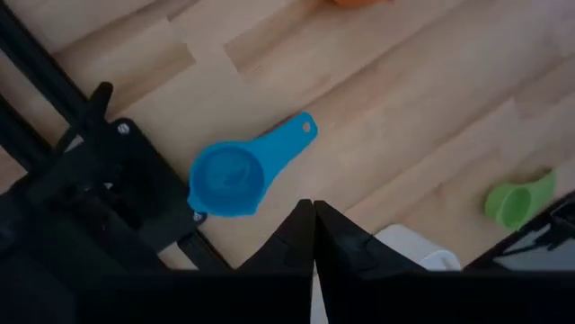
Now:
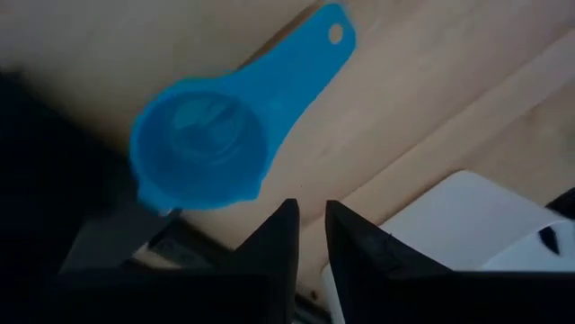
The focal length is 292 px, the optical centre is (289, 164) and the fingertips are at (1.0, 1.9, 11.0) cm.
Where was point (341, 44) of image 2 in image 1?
[310, 132]
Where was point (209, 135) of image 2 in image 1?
[231, 176]
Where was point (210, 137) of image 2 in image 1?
[231, 177]
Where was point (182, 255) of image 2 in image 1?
[200, 252]
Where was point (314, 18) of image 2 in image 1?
[295, 119]
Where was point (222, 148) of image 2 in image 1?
[237, 183]
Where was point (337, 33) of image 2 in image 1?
[307, 127]
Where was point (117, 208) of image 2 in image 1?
[169, 211]
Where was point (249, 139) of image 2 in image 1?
[253, 178]
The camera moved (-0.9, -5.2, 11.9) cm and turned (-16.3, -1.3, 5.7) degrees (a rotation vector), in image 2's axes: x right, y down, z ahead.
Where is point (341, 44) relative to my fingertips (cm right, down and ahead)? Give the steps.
Match in image 1: (310, 132)
Lens distortion: small, but the shift is too small to rely on once the turn is undone
Depth: about 15.2 cm
Right of the camera = (x - centre x) * depth / focal length = (341 - 289) * 15.2 / 292 = 2.7 cm
Down from the camera = (y - centre y) * depth / focal length = (44 - 164) * 15.2 / 292 = -6.2 cm
From the fingertips = (right, down, depth) - fingertips = (2.7, -6.2, 15.2) - (1.0, 1.9, 11.0) = (1.7, -8.1, 4.2) cm
Would closing now pinch that exact spot? no
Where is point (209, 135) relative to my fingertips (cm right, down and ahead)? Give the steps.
Match in image 1: (231, 176)
Lens distortion: small
With the camera's turn undone = (231, 176) rotated by (16.3, 1.3, -5.7) degrees = (234, 97)
Disparity in y = 97 - 135 = -38 px
Pixels from centre = 97 - 164 = -67 px
Depth = (focal length * move down - pixels from centre * move ahead) / disparity = (292 * (-5.2) - (-67) * 11.9) / (-38) = (-1518.4 - (-797.3)) / (-38) = -721.1 / (-38) = 19.0 cm
Right of the camera = (x - centre x) * depth / focal length = (209 - 289) * 19.0 / 292 = -5.2 cm
Down from the camera = (y - centre y) * depth / focal length = (135 - 164) * 19.0 / 292 = -1.9 cm
From the fingertips = (right, down, depth) - fingertips = (-5.2, -1.9, 19.0) - (1.0, 1.9, 11.0) = (-6.2, -3.8, 8.0) cm
Would closing now pinch that exact spot? no
